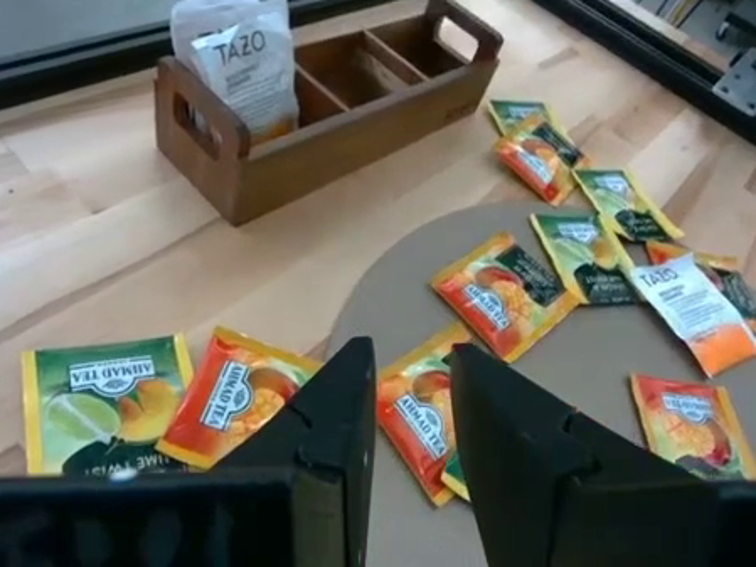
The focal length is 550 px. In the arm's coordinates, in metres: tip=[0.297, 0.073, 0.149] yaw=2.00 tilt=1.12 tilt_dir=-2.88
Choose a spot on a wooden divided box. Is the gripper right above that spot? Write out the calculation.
Wooden divided box: at (330, 106)
Where the gripper would land: (279, 557)
Error right in the image ≈ -0.006 m (measured parallel to the ground, though from here the point appears right of the landing spot)
Error up in the image ≈ 0.242 m
Image right, in the arm's axes = (cos(yaw), sin(yaw)) = (cos(2.00), sin(2.00)) = (-0.416, 0.909)
Image up, in the arm's axes = (-sin(yaw), cos(yaw)) = (-0.909, -0.416)
Move = error right * image right + error up * image up = -0.006 * (-0.416, 0.909) + 0.242 * (-0.909, -0.416) = (-0.217, -0.106) m
Target = tip + move = (0.297, 0.073) + (-0.217, -0.106) = (0.080, -0.033) m
Distance to move = sqrt((-0.217)^2 + (-0.106)^2) = 0.242 m
Lined up (within 0.02 m)? 0.242 >= 0.02, so no
